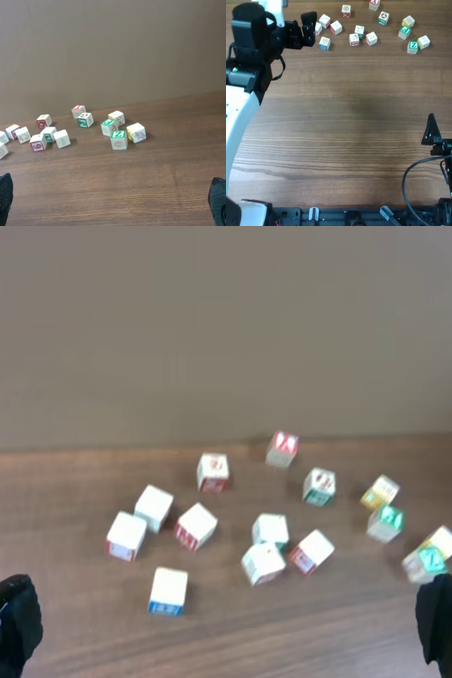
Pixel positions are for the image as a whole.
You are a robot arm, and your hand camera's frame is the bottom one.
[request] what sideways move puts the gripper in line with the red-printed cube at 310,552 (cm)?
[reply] 7.9cm right
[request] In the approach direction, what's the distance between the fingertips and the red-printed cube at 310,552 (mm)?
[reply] 270mm
